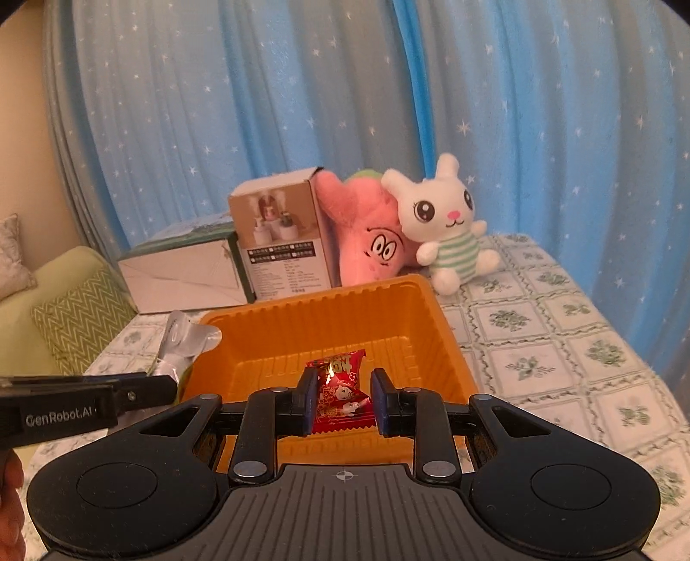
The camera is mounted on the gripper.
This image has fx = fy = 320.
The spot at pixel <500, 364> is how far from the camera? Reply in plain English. In camera coordinates, the spot at pixel <500, 364> has a depth of 314 mm.
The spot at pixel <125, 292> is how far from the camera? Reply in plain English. In camera coordinates, the spot at pixel <125, 292> has a depth of 1140 mm.
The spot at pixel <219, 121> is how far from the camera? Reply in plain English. In camera coordinates, the spot at pixel <219, 121> has a depth of 716 mm.
